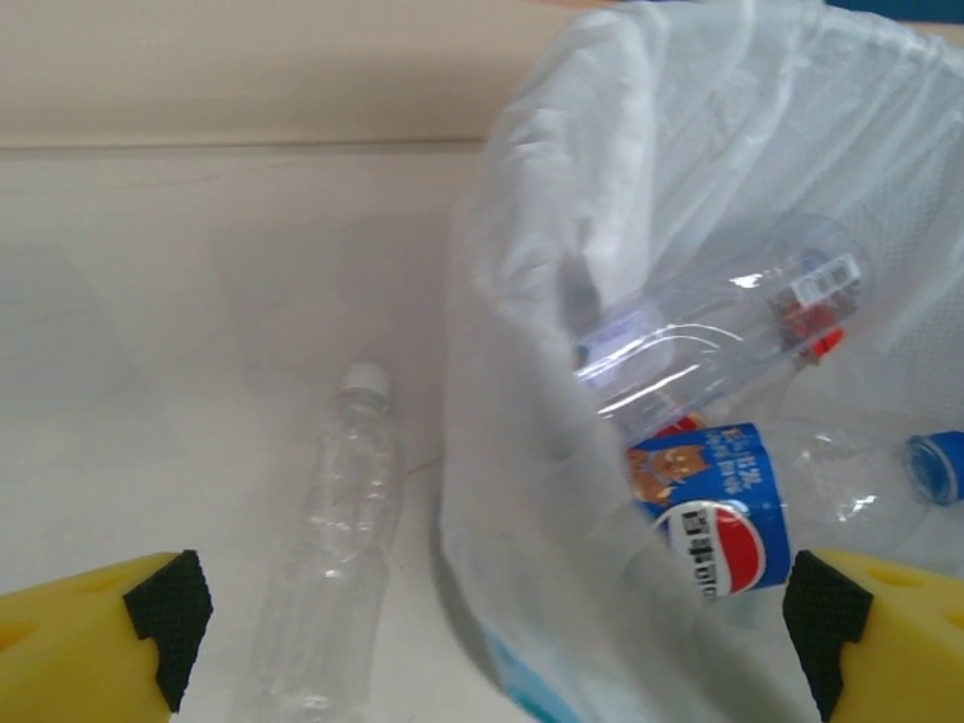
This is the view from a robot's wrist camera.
[request] Relative to the gripper in the camera image, which side does the bottle near (309, 671) leave unoccupied, right or left?
[reply] right
[request] Reading the image from its top edge downward, does the white cap near (369, 377) come after the bottle near (309, 671)?
[reply] no
